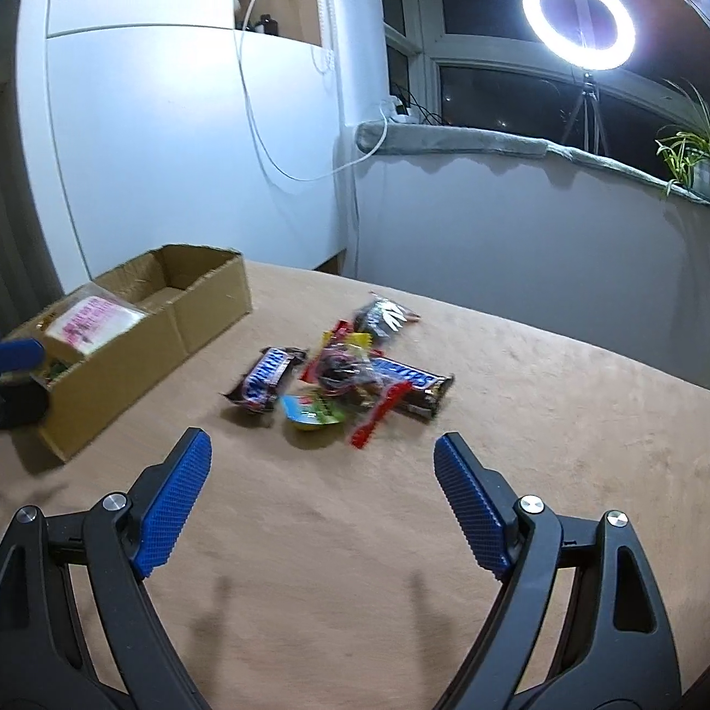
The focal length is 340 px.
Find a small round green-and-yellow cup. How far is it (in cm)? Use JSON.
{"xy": [313, 415], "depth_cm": 20.8}
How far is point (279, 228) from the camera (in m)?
0.62
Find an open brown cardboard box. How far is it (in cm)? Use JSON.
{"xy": [187, 333], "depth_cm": 28.2}
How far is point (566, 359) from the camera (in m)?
0.25
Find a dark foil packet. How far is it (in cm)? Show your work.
Position in the image: (381, 317)
Endpoints: (368, 303), (395, 334)
Size in pixels = sqrt((395 - 368)^2 + (334 - 303)^2) = 41 px
Real size: about 3.6 cm
Distance = focal length * real size / size in pixels = 340 * 3.6 / 41 = 29.9 cm
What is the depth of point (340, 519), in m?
0.17
